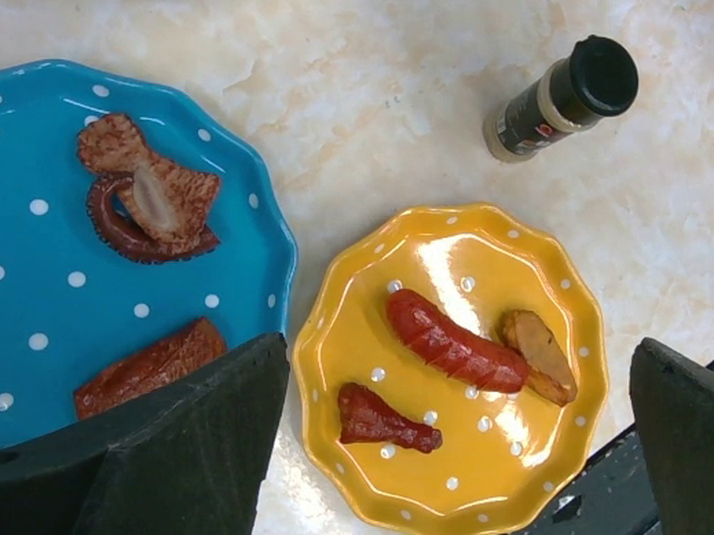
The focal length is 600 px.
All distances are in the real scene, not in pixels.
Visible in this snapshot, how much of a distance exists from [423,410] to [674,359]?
0.241m

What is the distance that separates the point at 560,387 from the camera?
35.0 cm

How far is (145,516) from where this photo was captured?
8.8 cm

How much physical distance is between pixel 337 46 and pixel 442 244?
13.4 centimetres

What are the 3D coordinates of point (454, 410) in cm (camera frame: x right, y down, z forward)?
(5.9, 8.5, 34.9)

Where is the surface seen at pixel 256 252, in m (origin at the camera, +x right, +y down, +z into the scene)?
(-0.052, -0.008, 0.331)

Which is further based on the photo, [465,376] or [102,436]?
[465,376]

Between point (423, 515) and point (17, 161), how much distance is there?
277 millimetres

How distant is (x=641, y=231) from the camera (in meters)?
0.401

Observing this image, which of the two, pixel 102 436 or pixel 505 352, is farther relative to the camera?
pixel 505 352

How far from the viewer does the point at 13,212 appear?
309 mm

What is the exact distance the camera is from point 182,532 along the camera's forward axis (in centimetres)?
9.9

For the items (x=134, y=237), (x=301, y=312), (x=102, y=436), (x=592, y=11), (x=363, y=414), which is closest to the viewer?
(x=102, y=436)

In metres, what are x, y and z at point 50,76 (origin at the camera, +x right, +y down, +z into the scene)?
(-0.143, -0.090, 0.307)

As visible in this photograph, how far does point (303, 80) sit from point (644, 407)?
11.16 inches

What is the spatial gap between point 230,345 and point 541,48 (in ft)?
0.916

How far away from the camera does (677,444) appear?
108 mm

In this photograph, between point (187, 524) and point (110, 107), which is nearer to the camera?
point (187, 524)

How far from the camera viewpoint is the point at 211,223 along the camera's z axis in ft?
1.075

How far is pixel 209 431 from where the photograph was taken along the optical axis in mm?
109

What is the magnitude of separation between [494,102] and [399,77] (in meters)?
0.065

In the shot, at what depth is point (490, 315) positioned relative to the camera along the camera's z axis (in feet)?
1.178

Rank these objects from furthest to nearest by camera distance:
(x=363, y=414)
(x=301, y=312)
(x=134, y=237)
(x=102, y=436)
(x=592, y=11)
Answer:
(x=592, y=11)
(x=301, y=312)
(x=363, y=414)
(x=134, y=237)
(x=102, y=436)
